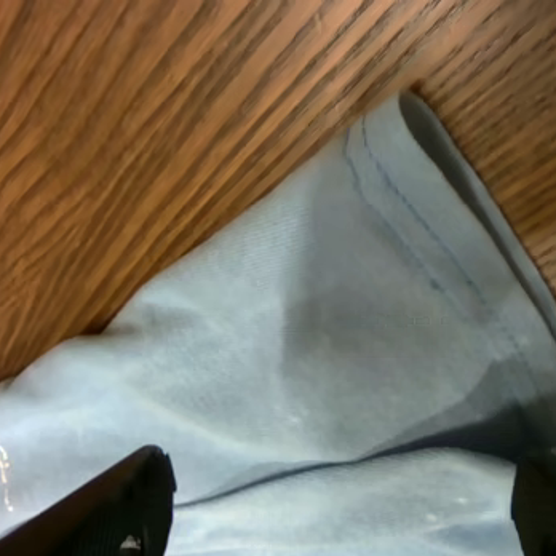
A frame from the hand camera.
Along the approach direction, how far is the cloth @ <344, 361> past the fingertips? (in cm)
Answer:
5.3 cm.
